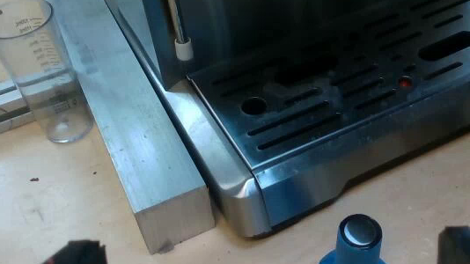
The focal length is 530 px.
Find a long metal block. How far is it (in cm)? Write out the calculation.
Position in the image: (119, 108)
Endpoints: (87, 100), (146, 76)
Size in the image = sqrt((146 - 87)^2 + (100 - 76)^2) = 64 px
Physical size ≈ 5.0 cm
Distance = focal length * physical size / size in the image = 530 * 5.0 / 64 = 41.4 cm
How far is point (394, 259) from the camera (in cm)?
36.7
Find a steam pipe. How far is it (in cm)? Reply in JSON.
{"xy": [172, 1], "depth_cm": 36.9}
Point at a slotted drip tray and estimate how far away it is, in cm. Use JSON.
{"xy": [366, 99], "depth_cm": 39.4}
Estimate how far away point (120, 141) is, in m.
0.388
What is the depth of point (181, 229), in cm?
37.8
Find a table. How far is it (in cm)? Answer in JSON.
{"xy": [40, 195], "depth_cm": 42.5}
